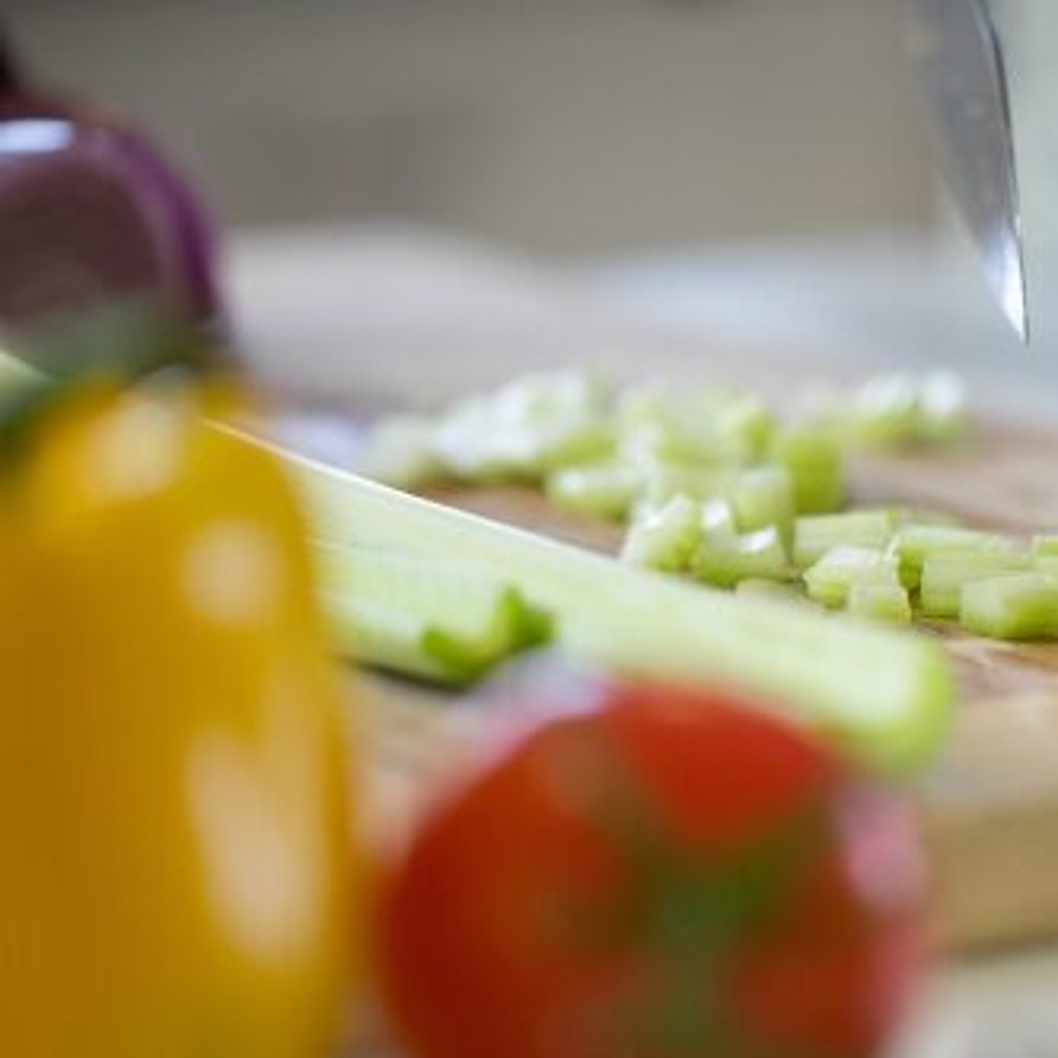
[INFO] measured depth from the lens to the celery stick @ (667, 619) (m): 0.859
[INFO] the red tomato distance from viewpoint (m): 0.667
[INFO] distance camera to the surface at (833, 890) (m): 0.674
